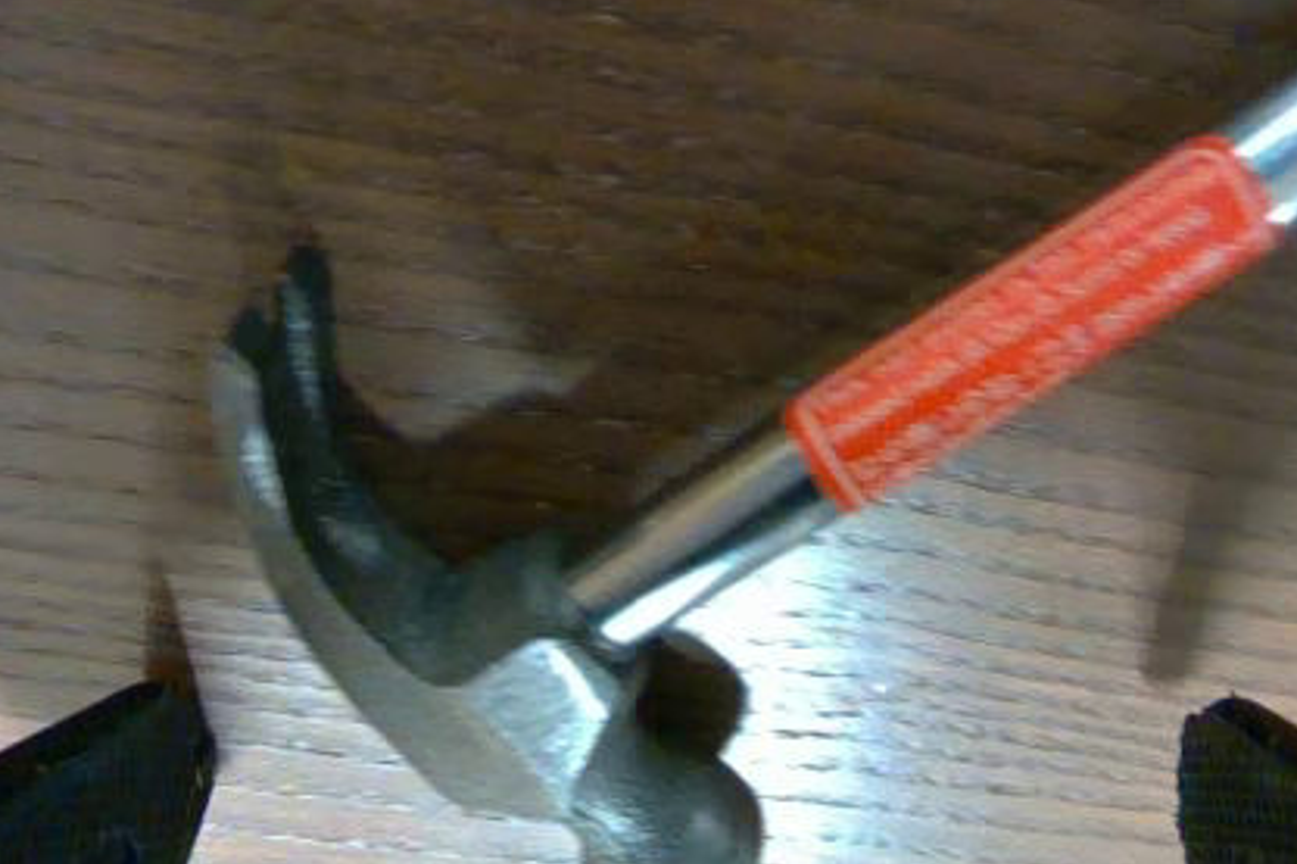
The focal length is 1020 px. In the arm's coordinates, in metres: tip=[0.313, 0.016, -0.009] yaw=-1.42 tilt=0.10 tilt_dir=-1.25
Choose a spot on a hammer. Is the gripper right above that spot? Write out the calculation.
Hammer: pixel (509, 662)
Going straight down, the gripper lands at: (682, 747)
Gap right in the image: about -0.014 m
Gap up in the image: about 0.018 m
Image right, in the arm's axes = (cos(yaw), sin(yaw)) = (cos(-1.42), sin(-1.42)) = (0.150, -0.989)
Image up, in the arm's axes = (-sin(yaw), cos(yaw)) = (0.989, 0.150)
Move = gap right * image right + gap up * image up = -0.014 * (0.150, -0.989) + 0.018 * (0.989, 0.150) = (0.016, 0.017) m
Goal = tip + move = (0.313, 0.016) + (0.016, 0.017) = (0.329, 0.033) m
Distance to move = sqrt(0.016^2 + 0.017^2) = 0.023 m
Lined up (within 0.02 m)? 0.023 >= 0.02, so no
